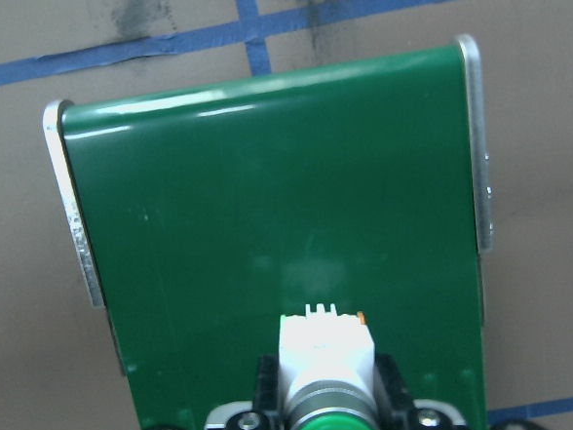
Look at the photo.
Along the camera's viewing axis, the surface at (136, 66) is 23.1 cm out.
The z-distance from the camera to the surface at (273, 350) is 18.6 cm.
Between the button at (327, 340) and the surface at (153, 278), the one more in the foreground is the button at (327, 340).
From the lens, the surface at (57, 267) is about 25.5 cm away.
